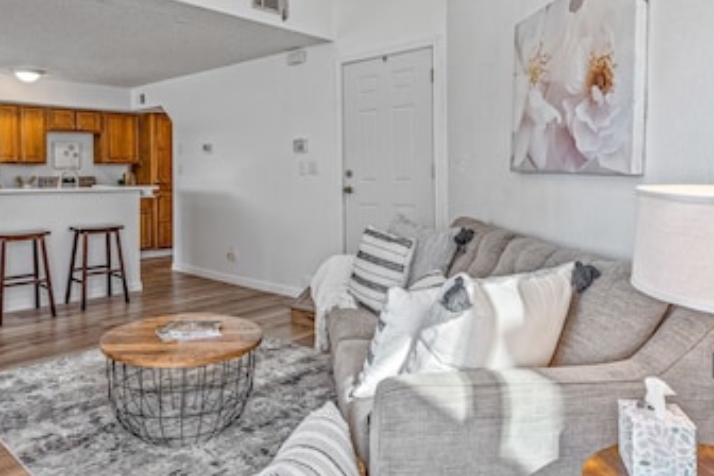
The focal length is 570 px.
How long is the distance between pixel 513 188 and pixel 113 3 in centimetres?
273

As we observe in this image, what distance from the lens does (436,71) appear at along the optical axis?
3.97 metres

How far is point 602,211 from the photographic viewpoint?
2.27 m

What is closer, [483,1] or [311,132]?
[483,1]

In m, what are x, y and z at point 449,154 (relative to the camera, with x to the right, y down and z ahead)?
(0.61, -0.59, 3.94)

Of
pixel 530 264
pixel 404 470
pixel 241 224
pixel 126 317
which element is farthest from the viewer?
pixel 241 224

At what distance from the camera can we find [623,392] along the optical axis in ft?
4.82

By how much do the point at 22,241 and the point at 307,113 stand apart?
2.60 meters

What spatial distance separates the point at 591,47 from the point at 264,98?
11.9 ft

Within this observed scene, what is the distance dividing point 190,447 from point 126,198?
3.24 meters

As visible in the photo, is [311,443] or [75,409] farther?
[75,409]

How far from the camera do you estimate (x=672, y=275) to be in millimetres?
1052

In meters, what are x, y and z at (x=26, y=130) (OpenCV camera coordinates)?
(-3.91, -1.27, 6.16)

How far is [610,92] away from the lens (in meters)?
2.07

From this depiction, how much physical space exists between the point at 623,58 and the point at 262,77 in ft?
12.6

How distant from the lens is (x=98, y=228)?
15.5ft

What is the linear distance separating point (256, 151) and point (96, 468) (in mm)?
3629

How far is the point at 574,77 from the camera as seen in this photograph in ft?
7.48

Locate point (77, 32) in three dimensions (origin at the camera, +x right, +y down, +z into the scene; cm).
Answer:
(-221, -162, 408)

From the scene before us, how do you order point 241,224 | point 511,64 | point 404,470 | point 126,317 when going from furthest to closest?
point 241,224
point 126,317
point 511,64
point 404,470

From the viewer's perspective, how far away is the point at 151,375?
3075mm

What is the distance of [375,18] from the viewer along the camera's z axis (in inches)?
169

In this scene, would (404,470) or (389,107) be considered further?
(389,107)
